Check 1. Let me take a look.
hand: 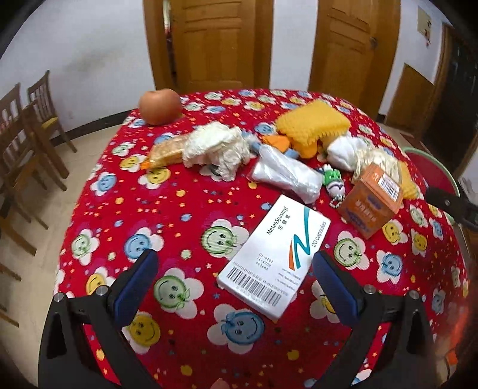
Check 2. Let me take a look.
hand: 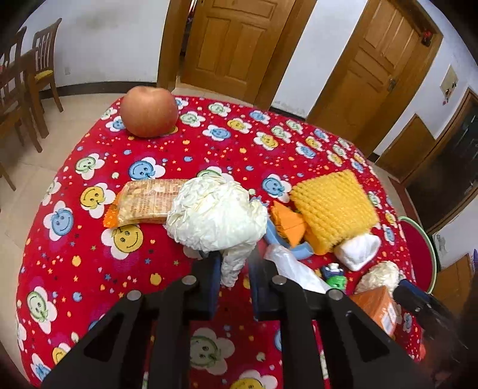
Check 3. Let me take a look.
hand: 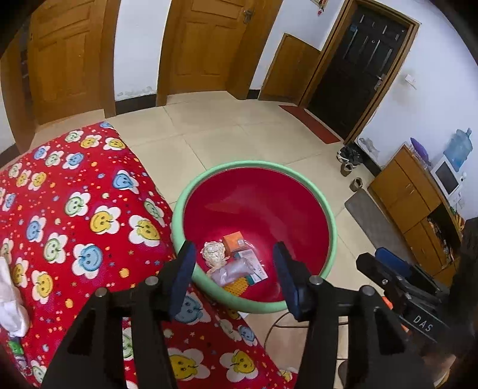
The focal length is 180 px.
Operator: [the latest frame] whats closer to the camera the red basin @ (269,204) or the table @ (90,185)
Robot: The table
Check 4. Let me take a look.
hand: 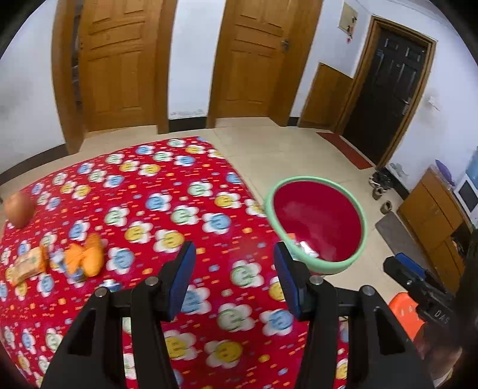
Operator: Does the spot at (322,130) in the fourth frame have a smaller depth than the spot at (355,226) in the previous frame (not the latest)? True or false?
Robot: False
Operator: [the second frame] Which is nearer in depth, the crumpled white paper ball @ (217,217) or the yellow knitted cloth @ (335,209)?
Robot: The crumpled white paper ball
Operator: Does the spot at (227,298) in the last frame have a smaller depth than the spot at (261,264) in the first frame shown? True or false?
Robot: False
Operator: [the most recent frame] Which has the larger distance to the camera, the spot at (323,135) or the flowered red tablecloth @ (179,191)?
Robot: The spot at (323,135)
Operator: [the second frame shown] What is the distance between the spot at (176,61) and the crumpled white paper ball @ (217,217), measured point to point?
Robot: 66.1 inches
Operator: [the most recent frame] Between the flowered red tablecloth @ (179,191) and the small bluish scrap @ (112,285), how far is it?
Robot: 7.1 inches
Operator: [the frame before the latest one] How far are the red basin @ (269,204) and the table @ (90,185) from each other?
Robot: 12.7 inches
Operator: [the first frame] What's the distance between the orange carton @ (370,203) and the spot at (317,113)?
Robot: 5.2 inches
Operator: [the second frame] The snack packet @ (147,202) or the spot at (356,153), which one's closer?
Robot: The snack packet @ (147,202)
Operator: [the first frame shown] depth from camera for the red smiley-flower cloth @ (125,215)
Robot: 6.3 inches
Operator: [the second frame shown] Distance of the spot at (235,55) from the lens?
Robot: 49.1 inches
